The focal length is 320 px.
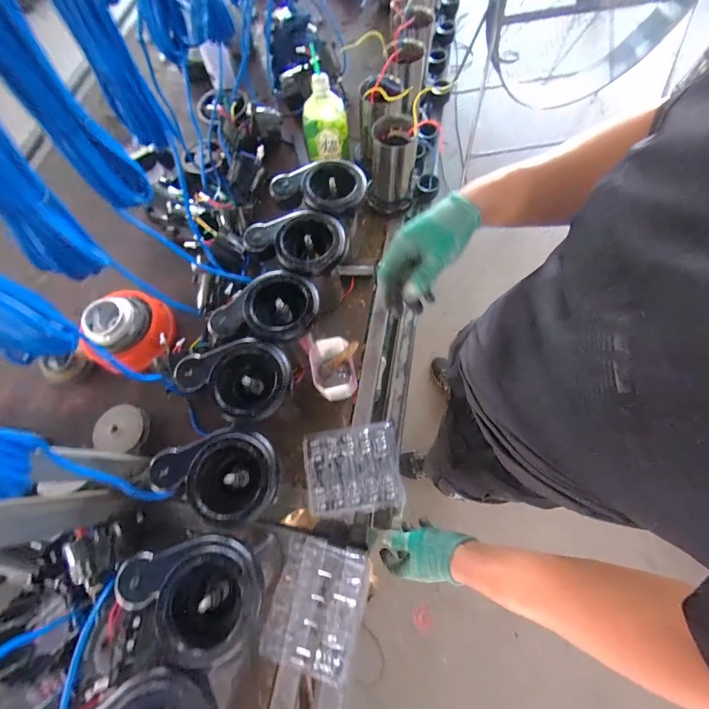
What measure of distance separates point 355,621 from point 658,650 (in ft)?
1.197

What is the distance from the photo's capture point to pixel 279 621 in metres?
0.491

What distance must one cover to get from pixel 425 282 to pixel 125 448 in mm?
590

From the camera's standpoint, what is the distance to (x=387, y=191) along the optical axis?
0.727 meters

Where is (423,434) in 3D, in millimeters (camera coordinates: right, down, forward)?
(283, 329, 1302)

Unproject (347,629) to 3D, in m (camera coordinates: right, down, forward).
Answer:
(-0.011, 0.413, 0.478)

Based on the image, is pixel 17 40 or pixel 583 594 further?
pixel 583 594

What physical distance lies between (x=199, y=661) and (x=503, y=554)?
0.371m

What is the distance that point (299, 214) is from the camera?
0.544 m

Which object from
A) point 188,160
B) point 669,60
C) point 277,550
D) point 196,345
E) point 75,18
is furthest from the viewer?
point 669,60

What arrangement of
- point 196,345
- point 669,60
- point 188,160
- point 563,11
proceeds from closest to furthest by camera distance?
point 196,345
point 188,160
point 563,11
point 669,60

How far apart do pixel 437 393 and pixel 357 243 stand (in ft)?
2.778

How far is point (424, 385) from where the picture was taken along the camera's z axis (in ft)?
4.462

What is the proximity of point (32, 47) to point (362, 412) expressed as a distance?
0.582 m

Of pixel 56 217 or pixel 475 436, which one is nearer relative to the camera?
pixel 56 217

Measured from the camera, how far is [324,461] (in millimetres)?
562

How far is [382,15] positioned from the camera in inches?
40.65

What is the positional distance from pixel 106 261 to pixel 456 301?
46.08 inches

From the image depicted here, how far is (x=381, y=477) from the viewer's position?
1.791ft

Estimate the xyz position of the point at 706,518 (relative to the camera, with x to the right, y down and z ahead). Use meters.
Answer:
(0.200, 0.093, 0.181)

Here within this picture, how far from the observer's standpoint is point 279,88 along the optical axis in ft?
2.661

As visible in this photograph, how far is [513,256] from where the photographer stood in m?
1.231
